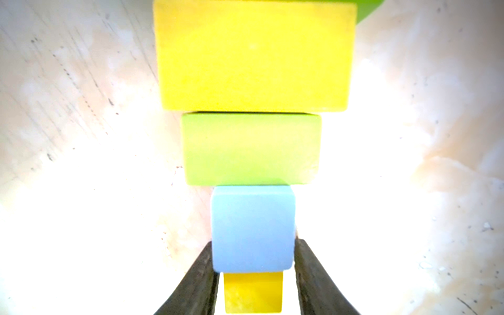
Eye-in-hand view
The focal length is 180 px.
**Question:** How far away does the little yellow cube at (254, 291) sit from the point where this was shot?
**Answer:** Around 2.9 inches

